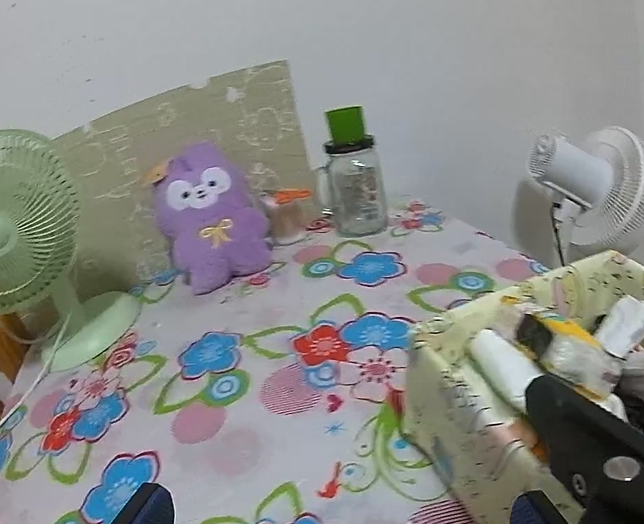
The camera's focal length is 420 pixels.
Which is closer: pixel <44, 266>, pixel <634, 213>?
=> Pixel <44, 266>
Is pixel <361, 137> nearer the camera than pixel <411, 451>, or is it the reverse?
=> Pixel <411, 451>
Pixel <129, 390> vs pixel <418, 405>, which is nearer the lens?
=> Pixel <418, 405>
